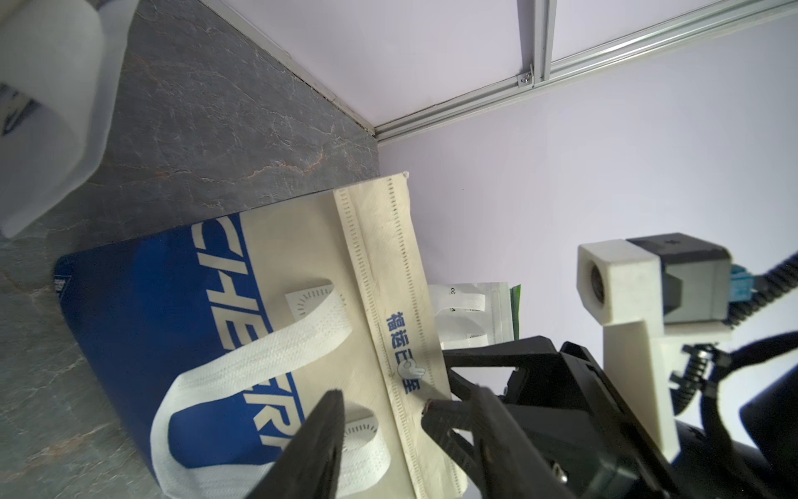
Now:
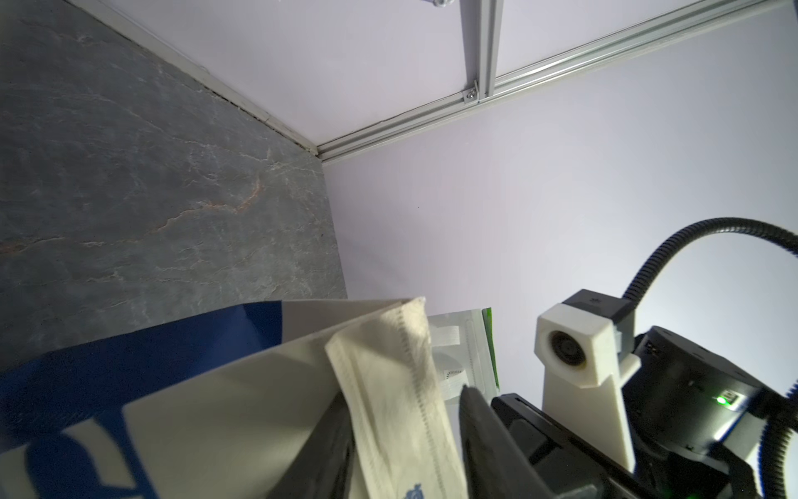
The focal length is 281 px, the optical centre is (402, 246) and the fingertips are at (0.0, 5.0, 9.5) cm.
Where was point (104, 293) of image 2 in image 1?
[211, 216]
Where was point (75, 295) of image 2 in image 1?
[194, 213]
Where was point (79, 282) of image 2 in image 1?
[197, 204]
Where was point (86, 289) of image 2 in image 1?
[201, 210]
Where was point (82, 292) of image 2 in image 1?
[199, 212]
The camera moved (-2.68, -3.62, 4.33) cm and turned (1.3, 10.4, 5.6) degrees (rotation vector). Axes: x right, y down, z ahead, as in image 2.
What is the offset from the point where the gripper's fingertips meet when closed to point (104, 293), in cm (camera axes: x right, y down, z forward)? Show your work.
Match in image 1: (211, 216)
Lens distortion: small, but non-square pixels can throw off triangulation
Depth by eye: about 22.2 cm
Right of the camera: about -23.7 cm
Down from the camera: about 3.5 cm
Offset = (right, down, depth) - fingertips = (-23.7, 3.5, 22.2) - (0.0, 5.0, 9.5) = (-23.7, -1.5, 12.7) cm
Is that point where the fingertips would close? no
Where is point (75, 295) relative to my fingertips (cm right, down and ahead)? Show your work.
Match in image 1: (194, 213)
Lens distortion: small, but non-square pixels can throw off triangulation
Depth by eye: about 20.6 cm
Right of the camera: about -24.1 cm
Down from the camera: about 3.4 cm
Offset = (right, down, depth) - fingertips = (-24.1, 3.4, 20.6) - (0.0, 5.0, 9.5) = (-24.1, -1.6, 11.1) cm
Is that point where the fingertips would close? no
